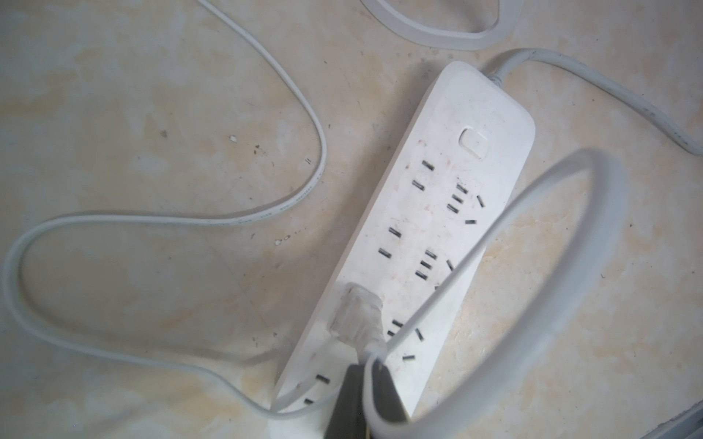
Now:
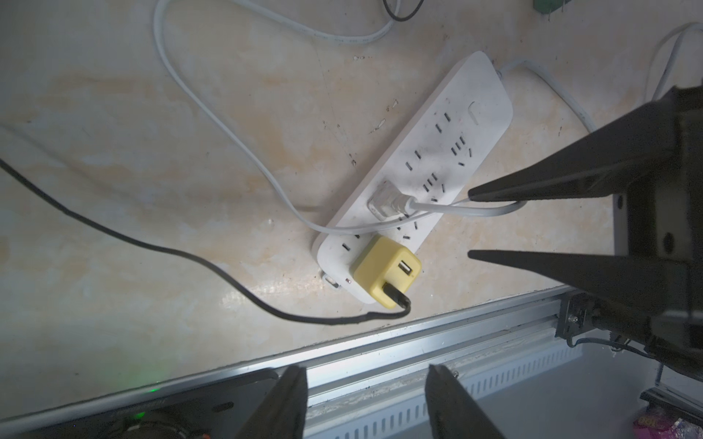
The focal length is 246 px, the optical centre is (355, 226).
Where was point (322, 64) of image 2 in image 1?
[230, 267]
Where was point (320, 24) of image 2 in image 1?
[215, 219]
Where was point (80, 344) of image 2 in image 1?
out of view
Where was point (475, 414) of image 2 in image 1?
on the gripper
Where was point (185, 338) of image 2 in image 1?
out of view
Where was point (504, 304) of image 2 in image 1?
out of view
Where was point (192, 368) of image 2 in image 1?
out of view
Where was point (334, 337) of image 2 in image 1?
out of view
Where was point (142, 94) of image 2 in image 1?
out of view
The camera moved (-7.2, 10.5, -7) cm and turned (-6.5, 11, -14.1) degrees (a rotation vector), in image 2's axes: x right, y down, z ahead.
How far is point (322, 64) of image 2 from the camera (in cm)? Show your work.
Same point in image 1: (230, 267)
Lens distortion: small, but non-square pixels can throw off triangulation
Depth by eye: about 19.4 cm
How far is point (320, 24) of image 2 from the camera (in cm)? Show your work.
Same point in image 1: (215, 219)
Lens distortion: small, but non-square pixels can throw off triangulation
Depth by eye: about 18.9 cm
